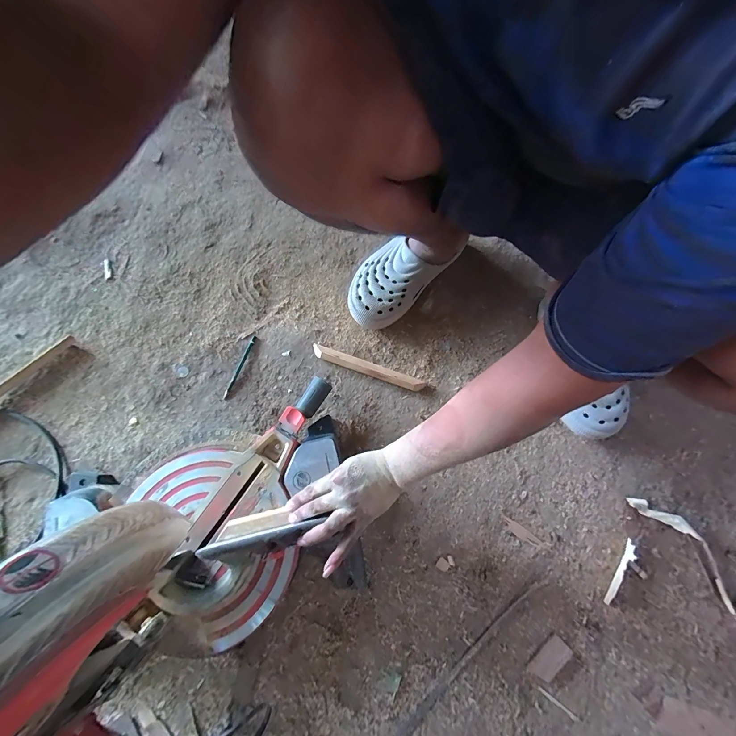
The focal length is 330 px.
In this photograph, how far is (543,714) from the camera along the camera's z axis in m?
0.500

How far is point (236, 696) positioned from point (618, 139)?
2.540 ft

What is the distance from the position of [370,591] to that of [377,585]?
0.045 feet

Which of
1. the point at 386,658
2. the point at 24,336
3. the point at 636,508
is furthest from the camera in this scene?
the point at 24,336

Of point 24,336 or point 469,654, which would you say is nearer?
point 469,654

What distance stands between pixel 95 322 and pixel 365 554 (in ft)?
2.196

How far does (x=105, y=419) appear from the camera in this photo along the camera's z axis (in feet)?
1.971

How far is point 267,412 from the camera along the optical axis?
61.6 cm

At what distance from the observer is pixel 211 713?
479 mm

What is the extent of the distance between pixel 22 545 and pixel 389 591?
608 millimetres

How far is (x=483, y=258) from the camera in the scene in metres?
0.706

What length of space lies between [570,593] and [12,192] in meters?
0.824

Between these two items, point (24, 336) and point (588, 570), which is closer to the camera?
point (588, 570)

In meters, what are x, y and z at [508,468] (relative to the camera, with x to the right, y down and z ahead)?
(0.255, 0.182, 0.598)

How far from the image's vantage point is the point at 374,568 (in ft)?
1.773

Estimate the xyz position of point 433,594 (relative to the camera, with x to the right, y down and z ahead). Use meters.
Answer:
(0.108, 0.373, 0.541)

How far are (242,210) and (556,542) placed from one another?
88.7cm

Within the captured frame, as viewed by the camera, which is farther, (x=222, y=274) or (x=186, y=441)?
(x=222, y=274)

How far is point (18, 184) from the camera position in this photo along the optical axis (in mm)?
214

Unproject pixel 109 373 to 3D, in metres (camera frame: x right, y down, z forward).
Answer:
(-0.490, 0.010, 0.623)

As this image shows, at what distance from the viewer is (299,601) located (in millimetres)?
524

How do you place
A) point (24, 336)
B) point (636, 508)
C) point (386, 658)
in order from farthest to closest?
point (24, 336)
point (636, 508)
point (386, 658)

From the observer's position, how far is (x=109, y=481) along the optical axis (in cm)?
55.2
